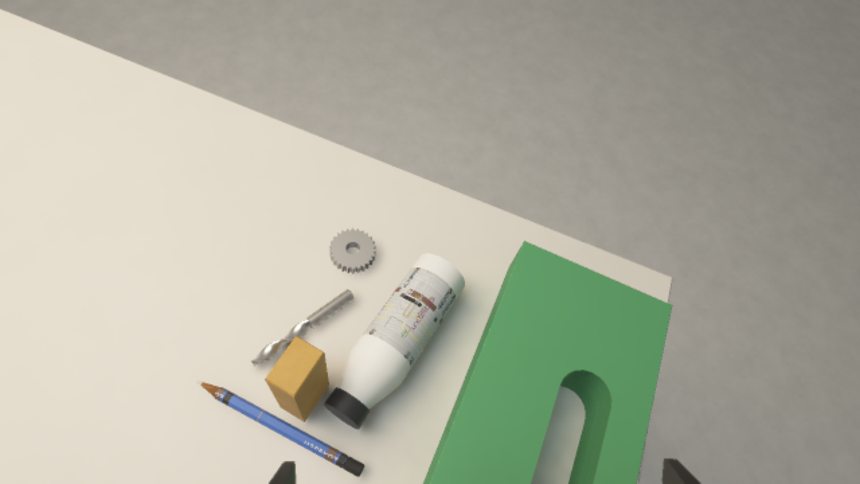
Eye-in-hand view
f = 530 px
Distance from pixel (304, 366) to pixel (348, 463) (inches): 4 inches
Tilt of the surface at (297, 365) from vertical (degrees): 90°
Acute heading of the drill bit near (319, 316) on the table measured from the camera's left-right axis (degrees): 41°
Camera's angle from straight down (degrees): 30°
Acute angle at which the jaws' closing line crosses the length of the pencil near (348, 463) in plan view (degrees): 26°
